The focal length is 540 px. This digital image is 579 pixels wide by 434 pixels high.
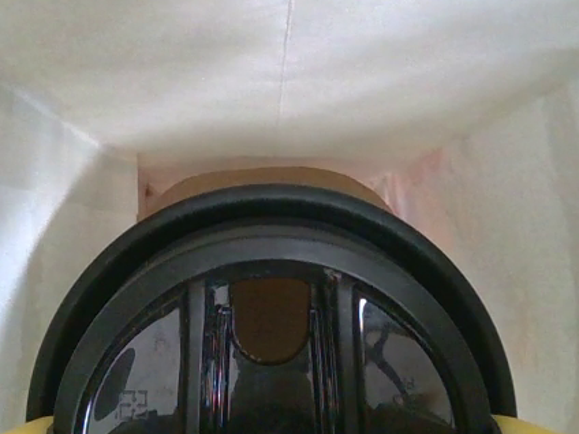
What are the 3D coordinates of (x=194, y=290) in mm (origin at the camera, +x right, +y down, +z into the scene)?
(-15, 12, 84)

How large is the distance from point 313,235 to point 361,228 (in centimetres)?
1.3

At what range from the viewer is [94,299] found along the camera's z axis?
9.3 centimetres

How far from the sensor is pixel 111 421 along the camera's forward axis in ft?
0.264

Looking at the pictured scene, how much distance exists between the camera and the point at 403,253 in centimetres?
9.7

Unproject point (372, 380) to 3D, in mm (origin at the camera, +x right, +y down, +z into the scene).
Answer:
(13, 26, 85)

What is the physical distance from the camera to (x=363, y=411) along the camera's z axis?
0.084 metres

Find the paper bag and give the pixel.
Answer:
(281, 47)

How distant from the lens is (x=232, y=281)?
8.6 centimetres

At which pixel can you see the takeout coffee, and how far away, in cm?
(268, 431), 8.3 cm

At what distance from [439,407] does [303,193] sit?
42 mm

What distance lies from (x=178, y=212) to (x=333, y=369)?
37 mm

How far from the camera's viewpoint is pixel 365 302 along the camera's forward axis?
0.285ft

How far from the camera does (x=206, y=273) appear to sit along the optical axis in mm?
83

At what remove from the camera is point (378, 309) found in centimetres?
8.7
